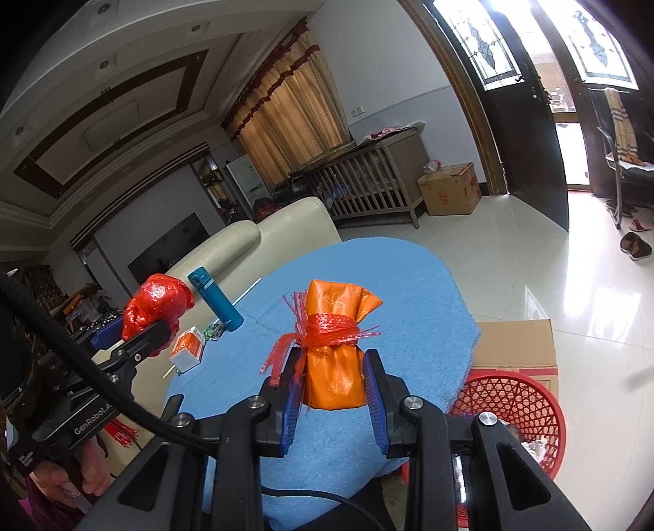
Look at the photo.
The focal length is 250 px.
For this image, is the point at 523,419 less than 50 centimeters away from the camera? Return a boolean.
Answer: true
What distance separates the point at 428,198 from the camera?
Answer: 213 centimeters
In this picture, how far from the camera is the point at 426,224?
Answer: 218 centimeters
What's the straight distance from the point at 319,153 over to the point at 271,463?
Answer: 365 centimeters
Figure out whether the point at 225,159 or the point at 319,153 is nearer the camera.
Answer: the point at 319,153
how far away is the point at 428,198 from the point at 426,224
Answer: 25 centimeters
depth from camera for the point at 473,157
Answer: 192 centimeters
